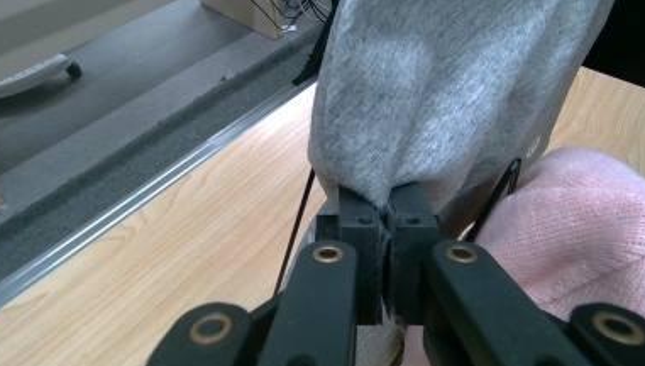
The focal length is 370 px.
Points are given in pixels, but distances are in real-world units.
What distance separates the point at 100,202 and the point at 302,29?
1068 mm

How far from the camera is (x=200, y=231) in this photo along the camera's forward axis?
34.5 centimetres

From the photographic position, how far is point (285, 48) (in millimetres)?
1552

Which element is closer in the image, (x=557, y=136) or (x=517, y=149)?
(x=517, y=149)

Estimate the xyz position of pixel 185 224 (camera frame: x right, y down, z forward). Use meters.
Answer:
(-0.129, 0.039, 0.351)

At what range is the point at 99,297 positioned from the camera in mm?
313

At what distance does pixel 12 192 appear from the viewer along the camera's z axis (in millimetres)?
1169

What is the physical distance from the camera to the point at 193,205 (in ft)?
1.190

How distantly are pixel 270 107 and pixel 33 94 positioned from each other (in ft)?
3.165

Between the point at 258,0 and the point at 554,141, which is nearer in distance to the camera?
the point at 554,141

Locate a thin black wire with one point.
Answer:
[496,200]

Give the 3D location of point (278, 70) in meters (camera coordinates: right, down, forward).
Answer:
(-0.175, -0.450, 1.465)

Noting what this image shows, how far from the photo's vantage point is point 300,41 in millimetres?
1575

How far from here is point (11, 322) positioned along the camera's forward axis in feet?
1.005

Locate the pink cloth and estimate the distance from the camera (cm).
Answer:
(586, 232), 11.3 cm

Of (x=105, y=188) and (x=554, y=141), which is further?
(x=105, y=188)

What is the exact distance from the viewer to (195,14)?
5.814 feet

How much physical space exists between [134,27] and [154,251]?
175.2 cm

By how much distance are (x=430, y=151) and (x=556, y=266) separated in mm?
69
